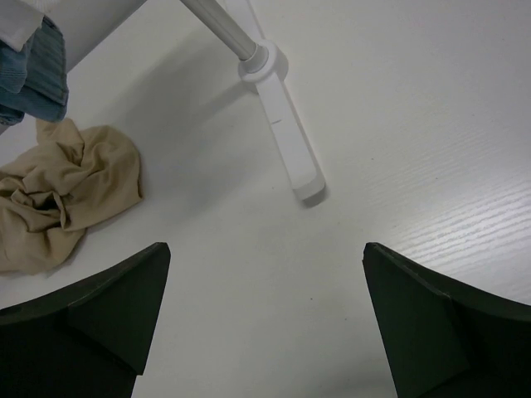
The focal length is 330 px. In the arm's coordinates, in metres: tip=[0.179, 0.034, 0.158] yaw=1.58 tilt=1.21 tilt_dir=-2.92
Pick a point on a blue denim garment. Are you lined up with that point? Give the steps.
Blue denim garment: pixel (41, 99)
Going straight down, the gripper lands at: (360, 276)
Gap right in the image ≈ -0.141 m
Gap up in the image ≈ 0.104 m
Image right, in the arm's axes = (cos(yaw), sin(yaw)) = (cos(1.58), sin(1.58)) = (-0.009, 1.000)
Image up, in the arm's axes = (-sin(yaw), cos(yaw)) = (-1.000, -0.009)
Move = gap right · image right + gap up · image up = -0.141 · (-0.009, 1.000) + 0.104 · (-1.000, -0.009) = (-0.103, -0.142) m
New position = tip + move = (0.179, 0.034) + (-0.103, -0.142) = (0.076, -0.108) m
Length of the move = √((-0.103)² + (-0.142)²) = 0.175 m
Lined up (within 0.02 m)? 0.175 ≥ 0.02, so no
